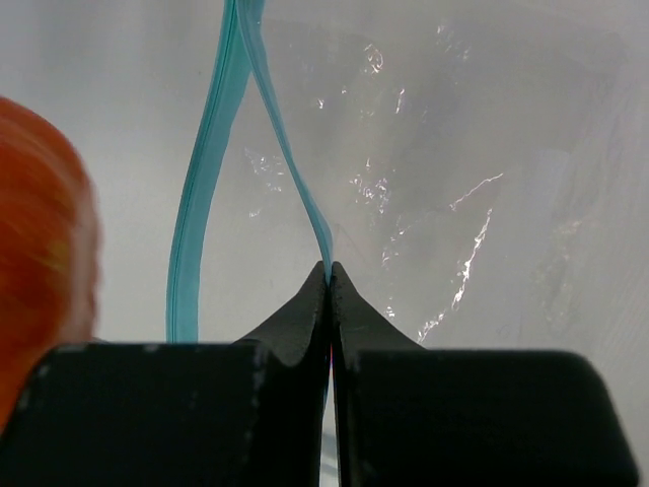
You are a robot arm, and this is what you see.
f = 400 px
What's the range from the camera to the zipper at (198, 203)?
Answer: 0.340 meters
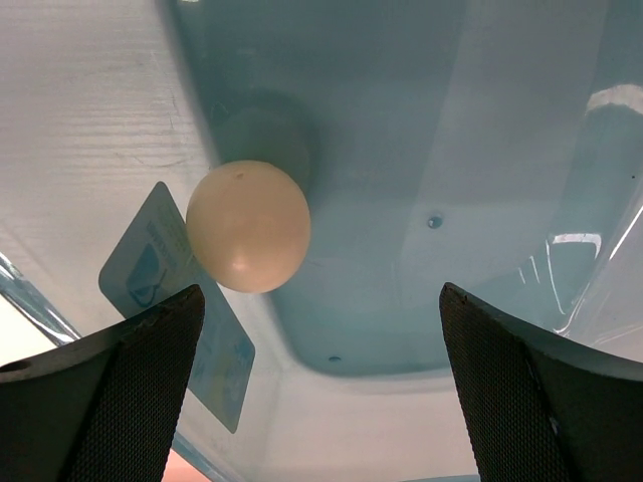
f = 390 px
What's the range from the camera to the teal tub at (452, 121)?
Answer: 0.157 meters
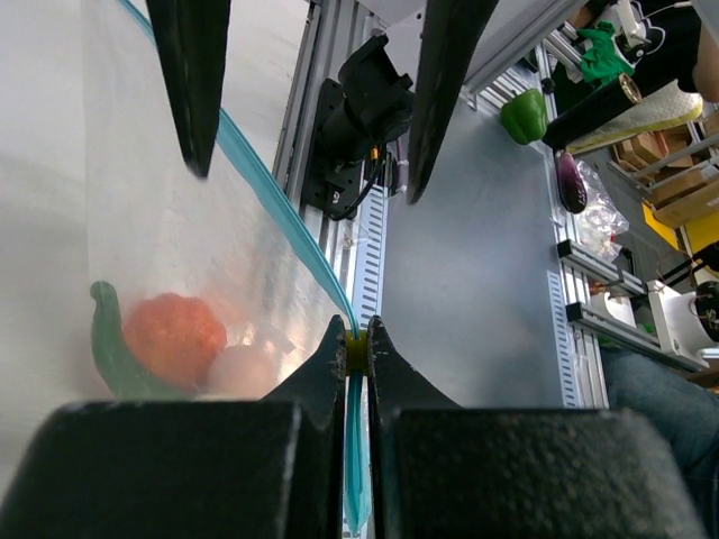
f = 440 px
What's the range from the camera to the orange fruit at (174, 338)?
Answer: 0.356 meters
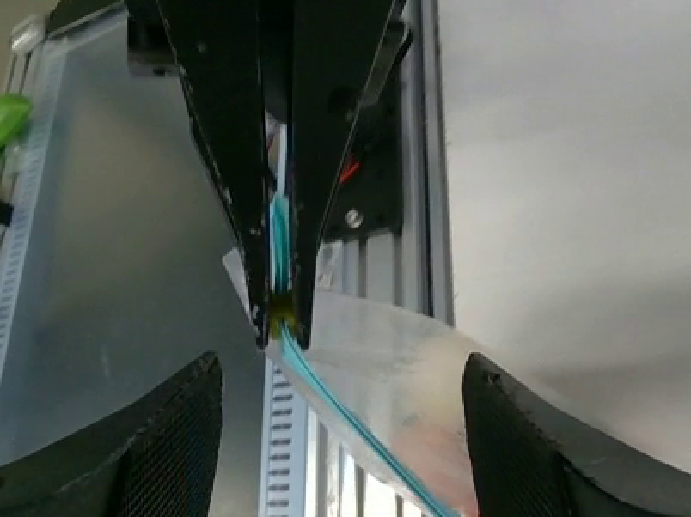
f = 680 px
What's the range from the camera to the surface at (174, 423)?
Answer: 0.106 meters
